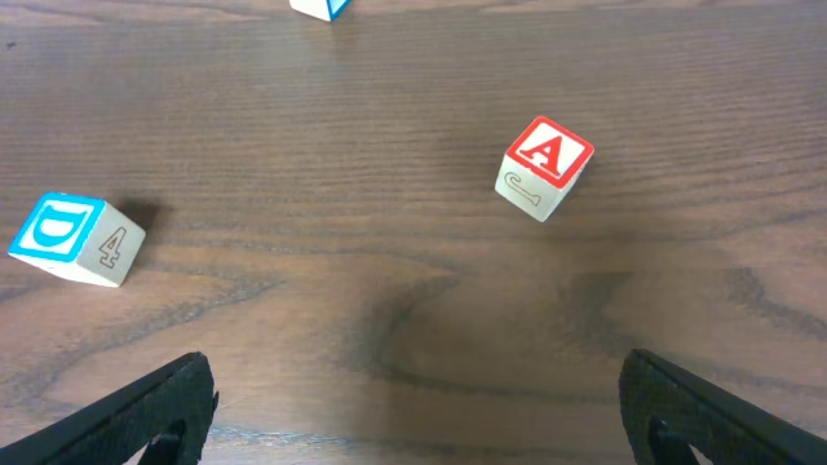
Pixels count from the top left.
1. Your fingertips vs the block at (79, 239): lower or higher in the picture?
lower
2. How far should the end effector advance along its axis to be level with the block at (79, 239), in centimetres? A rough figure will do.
8cm
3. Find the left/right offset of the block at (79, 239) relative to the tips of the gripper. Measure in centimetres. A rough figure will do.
left: 13cm
